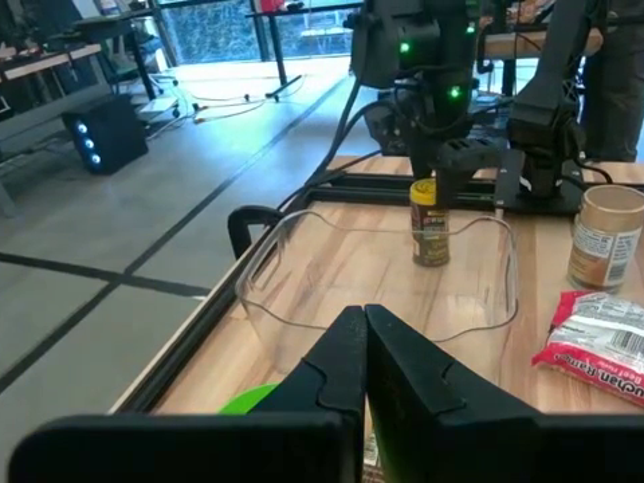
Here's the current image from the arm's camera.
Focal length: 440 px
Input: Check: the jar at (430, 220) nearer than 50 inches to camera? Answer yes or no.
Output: Yes.
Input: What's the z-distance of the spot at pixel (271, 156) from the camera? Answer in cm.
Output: 330.7 centimetres.
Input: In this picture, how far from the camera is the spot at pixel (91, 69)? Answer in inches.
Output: 139.8 inches.
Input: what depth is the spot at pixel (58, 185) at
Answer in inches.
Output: 135.4 inches.
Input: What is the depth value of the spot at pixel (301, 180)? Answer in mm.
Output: 2881 millimetres.
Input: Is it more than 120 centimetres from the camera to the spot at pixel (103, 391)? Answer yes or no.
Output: Yes.
